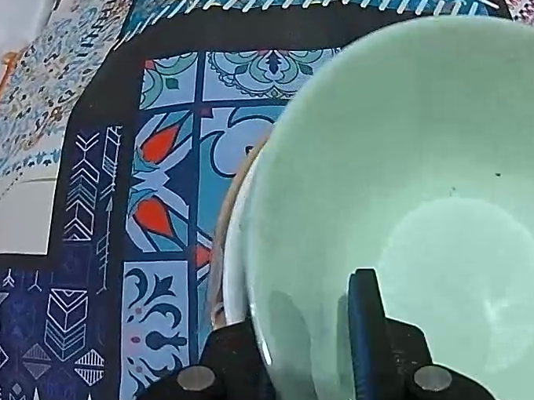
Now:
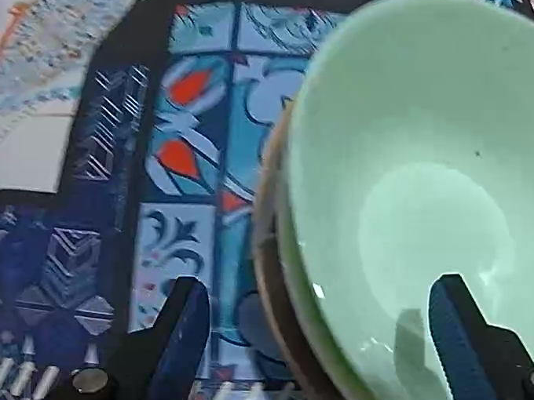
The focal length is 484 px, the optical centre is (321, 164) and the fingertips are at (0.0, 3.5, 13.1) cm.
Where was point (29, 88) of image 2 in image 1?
[18, 150]
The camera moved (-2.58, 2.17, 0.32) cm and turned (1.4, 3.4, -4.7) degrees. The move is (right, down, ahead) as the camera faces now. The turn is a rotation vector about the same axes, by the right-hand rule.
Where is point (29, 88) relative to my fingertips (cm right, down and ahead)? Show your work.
Match in image 1: (18, 150)
Lens distortion: too large to triangulate
Estimated depth: about 20.4 cm
Right of the camera: about -14.4 cm
Down from the camera: about -3.8 cm
Offset = (right, down, depth) - fingertips = (-14.4, -3.8, 20.4) - (0.0, 3.5, 13.1) = (-14.4, -7.3, 7.3) cm
Between the fingers? no
